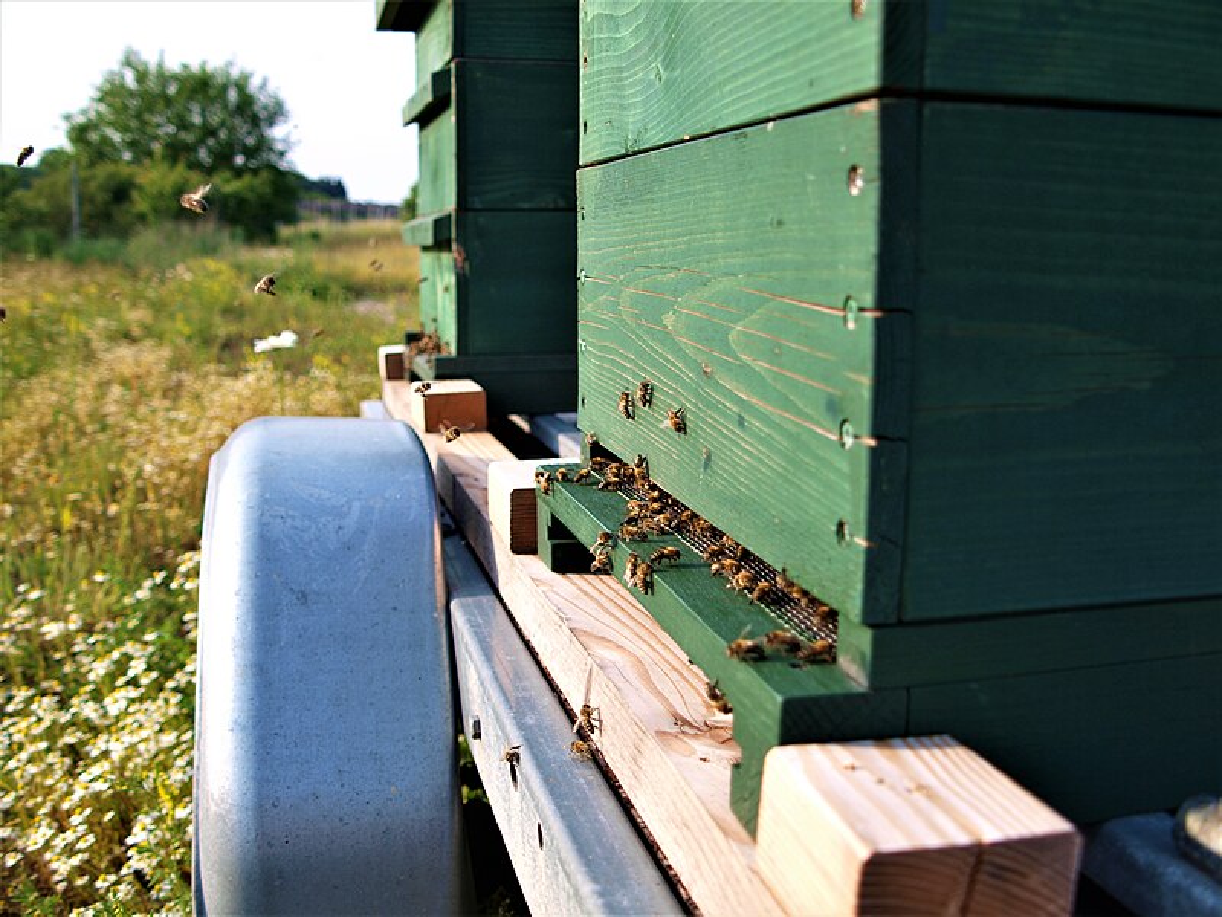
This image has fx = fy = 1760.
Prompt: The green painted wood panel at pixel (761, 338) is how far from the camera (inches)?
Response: Roughly 40.1 inches.

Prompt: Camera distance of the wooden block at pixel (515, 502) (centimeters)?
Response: That's 139.4 centimeters.

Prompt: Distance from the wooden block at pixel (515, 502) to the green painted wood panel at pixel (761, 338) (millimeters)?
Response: The distance is about 422 millimeters.

